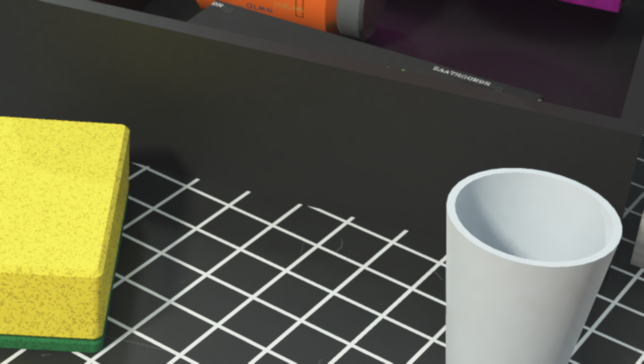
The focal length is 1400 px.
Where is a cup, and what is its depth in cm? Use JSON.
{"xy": [517, 290], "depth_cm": 50.7}
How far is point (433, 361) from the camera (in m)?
0.567
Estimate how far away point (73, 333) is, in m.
0.547
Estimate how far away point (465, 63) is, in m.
0.786
